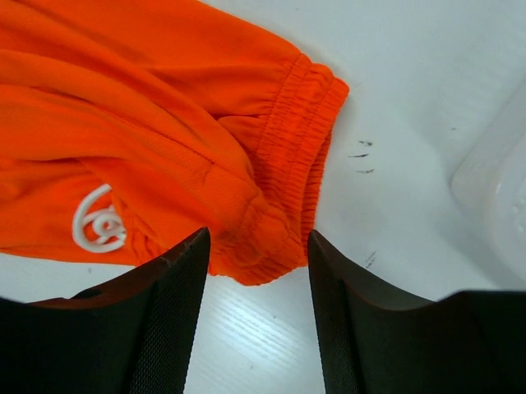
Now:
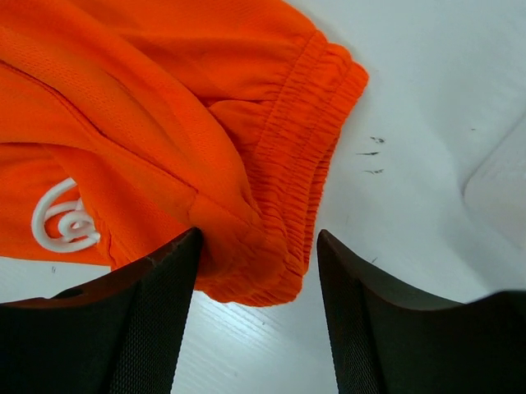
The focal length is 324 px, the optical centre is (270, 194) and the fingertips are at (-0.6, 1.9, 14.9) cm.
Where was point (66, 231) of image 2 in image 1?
[101, 232]
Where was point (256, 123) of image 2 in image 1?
[254, 134]
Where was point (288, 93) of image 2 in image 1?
[279, 108]
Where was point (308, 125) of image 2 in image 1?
[299, 133]
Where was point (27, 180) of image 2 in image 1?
[67, 193]
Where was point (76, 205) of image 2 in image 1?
[108, 210]
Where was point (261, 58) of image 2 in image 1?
[256, 80]
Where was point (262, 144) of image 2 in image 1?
[260, 152]
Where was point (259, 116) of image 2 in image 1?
[256, 128]
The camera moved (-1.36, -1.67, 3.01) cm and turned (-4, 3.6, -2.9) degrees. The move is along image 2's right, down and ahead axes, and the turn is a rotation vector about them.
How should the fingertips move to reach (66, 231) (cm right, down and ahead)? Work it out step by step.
Match in image 1: (101, 232)
Lens distortion: small
Corrected for the turn = (101, 232) rotated by (4, -3.6, 2.9) degrees = (74, 201)
Shift in y = 201 - 231 = -30 px
Pixels from centre = 201 - 194 = 7 px
Depth = (focal length * move down - pixels from centre * move ahead) / shift = (324 * (-1.67) - 7 * 3.01) / (-30) = (-541.08 - 21.07) / (-30) = -562.15 / (-30) = 18.7 cm
Right of the camera ≈ -12.0 cm
Down from the camera ≈ 2.2 cm
From the fingertips = (right, down, depth) - fingertips = (-12.0, 2.2, 18.7) - (-0.6, 1.9, 14.9) = (-11.4, 0.3, 3.8) cm
Between the fingers? no
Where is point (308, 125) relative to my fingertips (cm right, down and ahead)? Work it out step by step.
Match in image 1: (299, 133)
Lens distortion: small
Corrected for the turn = (299, 133) rotated by (4, -3.6, 2.9) degrees = (283, 111)
Shift in x = 283 - 308 = -25 px
Pixels from centre = 283 - 270 = 13 px
Depth = (focal length * move right - pixels from centre * move ahead) / shift = (324 * (-1.36) - 13 * 3.01) / (-25) = (-440.64 - 39.13) / (-25) = -479.77 / (-25) = 19.2 cm
Right of the camera = (x - centre x) * depth / focal length = (308 - 270) * 19.2 / 324 = 2.3 cm
Down from the camera = (y - centre y) * depth / focal length = (125 - 194) * 19.2 / 324 = -4.1 cm
From the fingertips = (right, down, depth) - fingertips = (2.3, -4.1, 19.2) - (-0.6, 1.9, 14.9) = (2.9, -6.0, 4.3) cm
Between the fingers? no
